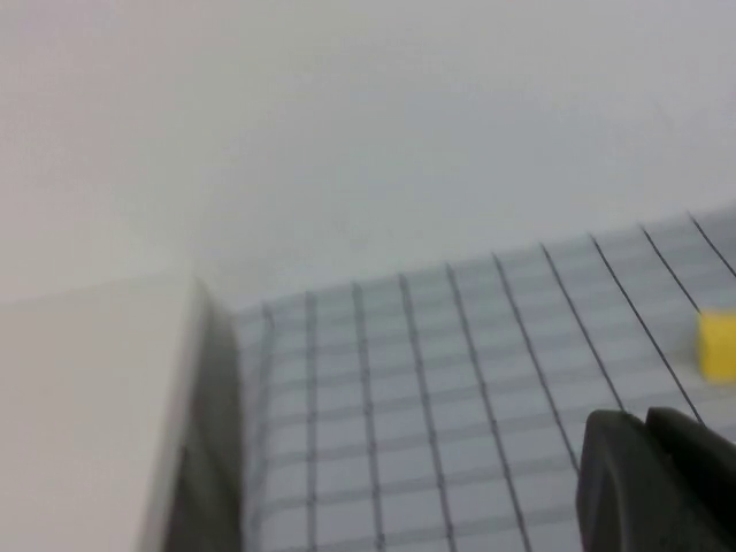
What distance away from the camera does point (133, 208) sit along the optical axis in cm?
68.9

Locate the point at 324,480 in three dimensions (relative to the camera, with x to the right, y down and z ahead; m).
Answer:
(-0.037, 0.160, 0.568)

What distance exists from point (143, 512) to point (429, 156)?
40.5cm

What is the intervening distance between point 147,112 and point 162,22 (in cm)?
8.2

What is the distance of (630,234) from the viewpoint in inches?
30.52

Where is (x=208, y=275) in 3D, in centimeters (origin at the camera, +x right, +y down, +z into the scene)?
(-17.1, -0.8, 74.1)

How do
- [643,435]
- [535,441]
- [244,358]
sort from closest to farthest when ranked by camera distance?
1. [643,435]
2. [535,441]
3. [244,358]

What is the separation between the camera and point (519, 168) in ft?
2.303

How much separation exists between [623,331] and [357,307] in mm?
269

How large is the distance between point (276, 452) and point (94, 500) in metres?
0.148

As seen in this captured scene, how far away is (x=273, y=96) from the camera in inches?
25.05

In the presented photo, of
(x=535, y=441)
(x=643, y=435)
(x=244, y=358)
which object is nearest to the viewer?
(x=643, y=435)

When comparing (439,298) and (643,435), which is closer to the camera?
(643,435)

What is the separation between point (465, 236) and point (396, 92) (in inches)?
7.00

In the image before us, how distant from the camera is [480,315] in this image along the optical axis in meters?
0.705

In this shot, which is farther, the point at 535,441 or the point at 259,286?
the point at 259,286

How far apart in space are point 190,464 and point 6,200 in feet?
1.061

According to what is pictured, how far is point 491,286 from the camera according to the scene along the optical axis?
74.0 centimetres

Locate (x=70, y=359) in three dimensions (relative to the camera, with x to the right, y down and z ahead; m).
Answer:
(-0.284, 0.073, 0.668)

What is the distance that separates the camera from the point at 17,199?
2.203ft

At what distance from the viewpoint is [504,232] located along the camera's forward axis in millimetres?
746

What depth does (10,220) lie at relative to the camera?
68.3cm

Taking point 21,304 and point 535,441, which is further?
point 21,304
